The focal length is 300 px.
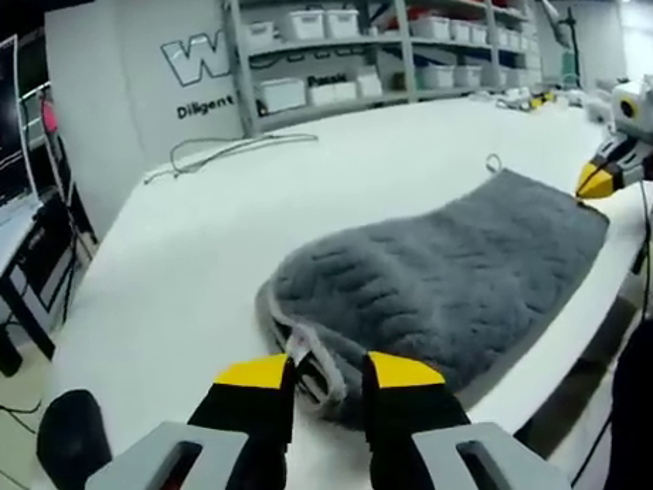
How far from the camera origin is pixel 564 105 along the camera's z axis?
1.04m

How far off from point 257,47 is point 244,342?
2384 mm

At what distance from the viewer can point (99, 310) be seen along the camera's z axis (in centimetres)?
27.6

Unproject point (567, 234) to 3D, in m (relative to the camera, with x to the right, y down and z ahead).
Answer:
(0.230, -0.005, 0.220)

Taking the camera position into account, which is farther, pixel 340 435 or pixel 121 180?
pixel 121 180

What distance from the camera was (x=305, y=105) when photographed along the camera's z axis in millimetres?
2424

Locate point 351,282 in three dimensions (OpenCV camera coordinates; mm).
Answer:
(18, 27, 212)

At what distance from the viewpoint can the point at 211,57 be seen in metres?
2.20

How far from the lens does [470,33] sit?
8.252 ft

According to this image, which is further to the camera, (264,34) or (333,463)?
(264,34)

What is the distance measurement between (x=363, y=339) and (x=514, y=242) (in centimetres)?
16.4

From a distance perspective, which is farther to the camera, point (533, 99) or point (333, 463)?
point (533, 99)

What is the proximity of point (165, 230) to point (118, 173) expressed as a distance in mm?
2533

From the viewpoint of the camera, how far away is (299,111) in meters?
2.34

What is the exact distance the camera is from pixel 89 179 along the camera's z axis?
83.47 inches

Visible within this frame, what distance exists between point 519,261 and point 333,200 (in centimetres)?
27.9

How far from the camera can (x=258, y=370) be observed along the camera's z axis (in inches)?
3.86
